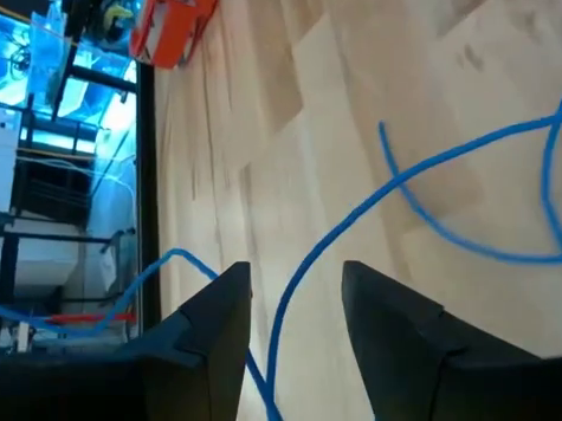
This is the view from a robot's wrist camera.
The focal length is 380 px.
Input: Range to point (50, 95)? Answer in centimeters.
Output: ~231.3cm
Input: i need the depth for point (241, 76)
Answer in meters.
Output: ~0.343m
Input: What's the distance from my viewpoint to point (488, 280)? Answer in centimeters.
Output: ~15.9cm
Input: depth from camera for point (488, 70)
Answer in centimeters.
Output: ~16.9cm
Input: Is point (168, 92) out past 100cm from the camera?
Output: no
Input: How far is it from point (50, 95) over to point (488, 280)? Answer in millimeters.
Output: ~2747mm
